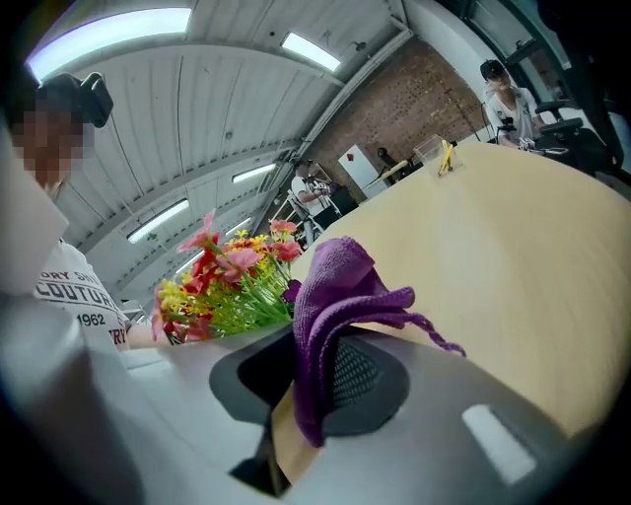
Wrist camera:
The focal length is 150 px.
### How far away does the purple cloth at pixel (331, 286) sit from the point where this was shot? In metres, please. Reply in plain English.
About 0.08m.

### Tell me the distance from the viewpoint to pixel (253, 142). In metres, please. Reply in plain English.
Roughly 2.73m.

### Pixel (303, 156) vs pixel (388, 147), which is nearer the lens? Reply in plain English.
That would be pixel (388, 147).

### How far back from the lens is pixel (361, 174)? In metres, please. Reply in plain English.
Around 2.96m.

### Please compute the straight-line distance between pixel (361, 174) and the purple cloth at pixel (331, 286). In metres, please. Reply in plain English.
Close to 3.52m.

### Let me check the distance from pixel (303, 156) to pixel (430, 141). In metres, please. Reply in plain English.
~4.67m

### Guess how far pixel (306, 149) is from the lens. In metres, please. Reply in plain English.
Looks like 3.95m.

